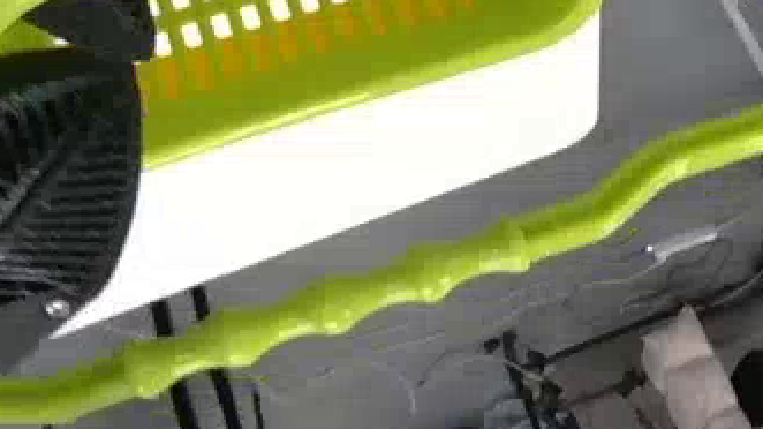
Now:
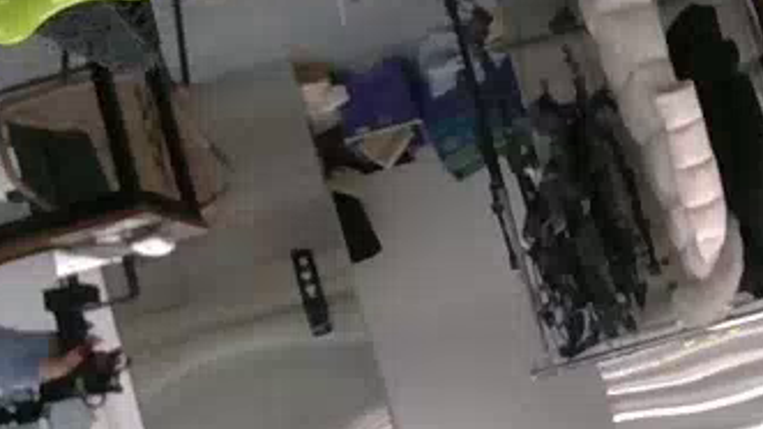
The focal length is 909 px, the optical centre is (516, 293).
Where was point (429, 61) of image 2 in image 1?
[495, 427]
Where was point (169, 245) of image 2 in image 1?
out of view
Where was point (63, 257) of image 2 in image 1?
out of view
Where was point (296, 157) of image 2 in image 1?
out of view
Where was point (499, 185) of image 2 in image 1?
out of view
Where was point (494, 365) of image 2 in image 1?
out of view
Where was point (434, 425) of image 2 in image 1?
out of view
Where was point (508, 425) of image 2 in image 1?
out of view
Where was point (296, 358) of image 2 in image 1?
out of view
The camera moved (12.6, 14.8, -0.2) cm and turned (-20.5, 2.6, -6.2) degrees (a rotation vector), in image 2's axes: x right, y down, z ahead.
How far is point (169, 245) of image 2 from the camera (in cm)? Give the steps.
Same point in image 1: out of view, so can't triangulate
Estimated depth ≈ 192.7 cm
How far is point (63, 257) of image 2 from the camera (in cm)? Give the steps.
Same point in image 1: out of view, so can't triangulate
Estimated depth ≈ 177.6 cm
